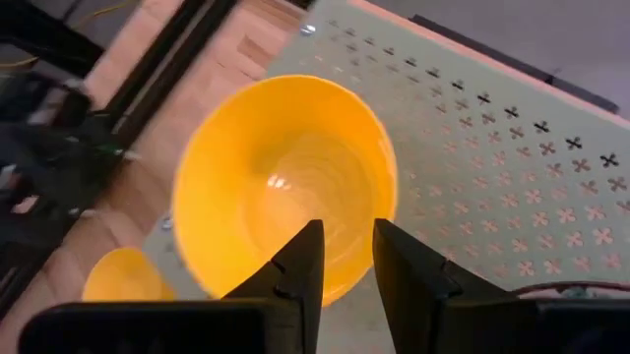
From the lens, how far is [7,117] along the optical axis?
0.238 m

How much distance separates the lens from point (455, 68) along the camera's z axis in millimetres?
197

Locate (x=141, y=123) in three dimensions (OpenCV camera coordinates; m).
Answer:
(-0.270, -0.082, 0.477)

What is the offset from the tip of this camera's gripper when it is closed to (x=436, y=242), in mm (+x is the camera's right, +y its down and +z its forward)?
(56, 19, 73)

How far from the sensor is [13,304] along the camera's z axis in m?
0.486

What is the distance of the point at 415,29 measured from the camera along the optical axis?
21.2 centimetres

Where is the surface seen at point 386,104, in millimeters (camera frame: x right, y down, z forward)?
(43, -48, 208)

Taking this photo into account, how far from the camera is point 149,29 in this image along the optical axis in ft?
1.718

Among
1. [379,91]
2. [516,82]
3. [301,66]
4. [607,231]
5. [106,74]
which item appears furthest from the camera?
[106,74]

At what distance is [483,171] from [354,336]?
0.118 meters

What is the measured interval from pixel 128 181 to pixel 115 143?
5.9 centimetres

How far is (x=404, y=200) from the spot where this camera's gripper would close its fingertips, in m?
0.093

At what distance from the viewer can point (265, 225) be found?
19.9cm

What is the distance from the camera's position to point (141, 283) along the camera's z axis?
394 mm

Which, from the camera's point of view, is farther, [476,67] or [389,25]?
[389,25]

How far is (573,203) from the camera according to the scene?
0.163 m

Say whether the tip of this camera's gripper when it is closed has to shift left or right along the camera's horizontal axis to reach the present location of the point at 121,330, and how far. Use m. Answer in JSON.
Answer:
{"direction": "left", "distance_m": 0.033}

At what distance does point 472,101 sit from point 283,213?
0.134 meters

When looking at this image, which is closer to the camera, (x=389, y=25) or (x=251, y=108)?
(x=251, y=108)

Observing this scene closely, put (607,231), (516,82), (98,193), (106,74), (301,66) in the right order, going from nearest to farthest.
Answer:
(607,231) → (516,82) → (301,66) → (98,193) → (106,74)

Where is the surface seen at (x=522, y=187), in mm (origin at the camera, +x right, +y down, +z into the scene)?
(110, 5, 173)

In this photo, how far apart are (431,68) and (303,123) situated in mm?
90

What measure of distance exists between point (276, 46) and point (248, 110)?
0.286 m

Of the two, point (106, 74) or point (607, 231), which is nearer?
point (607, 231)

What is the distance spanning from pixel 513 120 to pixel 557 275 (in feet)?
0.282

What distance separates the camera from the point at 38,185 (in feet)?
0.884

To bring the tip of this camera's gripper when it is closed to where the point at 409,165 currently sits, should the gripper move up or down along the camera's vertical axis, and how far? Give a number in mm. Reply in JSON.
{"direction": "up", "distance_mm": 26}
